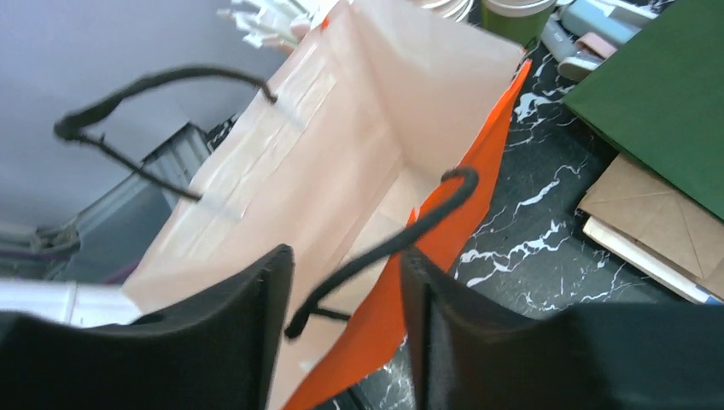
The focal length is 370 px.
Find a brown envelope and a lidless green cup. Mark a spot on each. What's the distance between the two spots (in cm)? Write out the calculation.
Brown envelope: pixel (629, 198), depth ≈ 35.4 cm
Lidless green cup: pixel (514, 17), depth ≈ 36.9 cm
Offset in the image plane ≈ 21.1 cm
Depth offset = 36.9 - 35.4 = 1.5 cm
Total distance = √(offset in the image plane² + depth offset²) = √(21.1² + 1.5²) = 21.2 cm
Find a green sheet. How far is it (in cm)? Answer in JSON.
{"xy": [647, 100], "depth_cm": 36.5}
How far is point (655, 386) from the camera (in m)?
0.03
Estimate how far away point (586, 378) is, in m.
0.03
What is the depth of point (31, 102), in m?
0.40
